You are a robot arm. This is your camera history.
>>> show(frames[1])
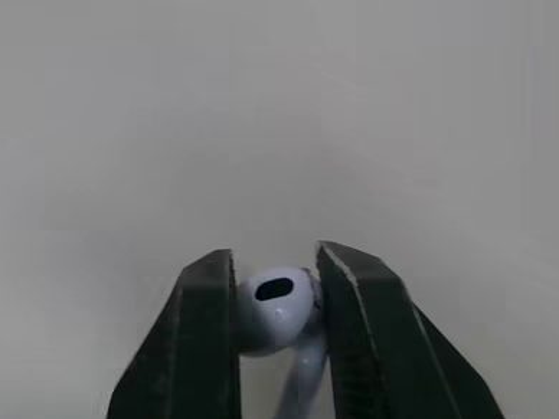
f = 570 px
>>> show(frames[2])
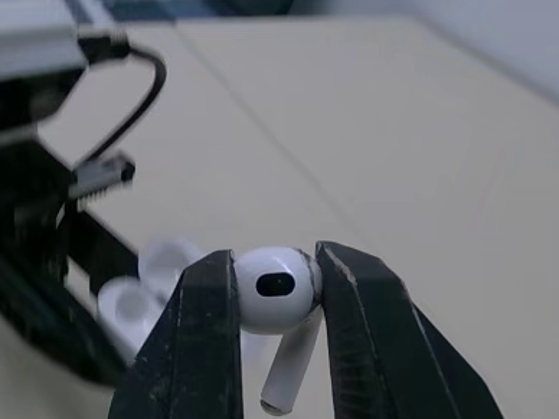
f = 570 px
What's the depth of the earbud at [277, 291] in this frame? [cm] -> about 9.5 centimetres
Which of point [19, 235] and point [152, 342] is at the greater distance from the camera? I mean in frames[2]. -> point [19, 235]
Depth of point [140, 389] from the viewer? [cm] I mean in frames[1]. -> about 6.5 centimetres
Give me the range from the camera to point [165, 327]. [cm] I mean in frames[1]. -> about 7.3 centimetres
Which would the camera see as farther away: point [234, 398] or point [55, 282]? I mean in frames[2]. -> point [55, 282]
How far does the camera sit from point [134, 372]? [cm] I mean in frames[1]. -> about 6.7 centimetres
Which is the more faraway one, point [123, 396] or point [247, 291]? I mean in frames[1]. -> point [247, 291]
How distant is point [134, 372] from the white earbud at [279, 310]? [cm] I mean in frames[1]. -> about 2.7 centimetres
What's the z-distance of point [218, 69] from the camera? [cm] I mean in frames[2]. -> about 64.4 centimetres
